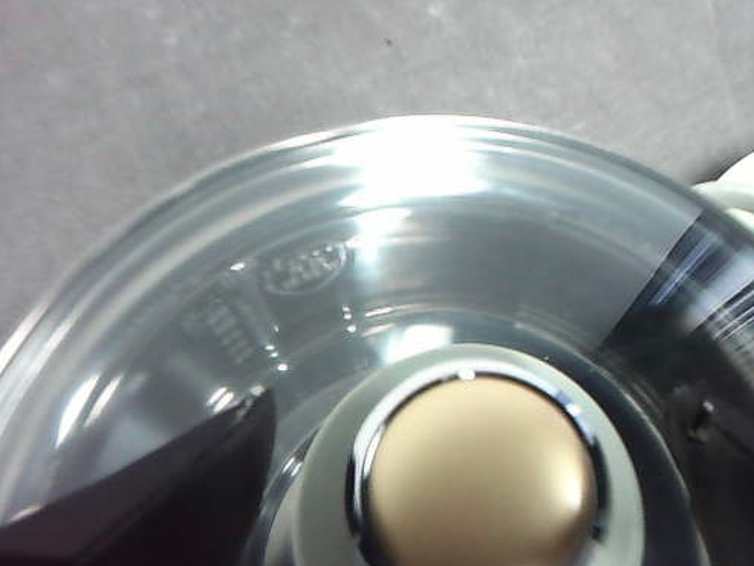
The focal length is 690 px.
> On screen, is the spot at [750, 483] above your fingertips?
no
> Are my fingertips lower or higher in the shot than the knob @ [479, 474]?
higher
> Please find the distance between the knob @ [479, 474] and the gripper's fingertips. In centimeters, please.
1.5cm
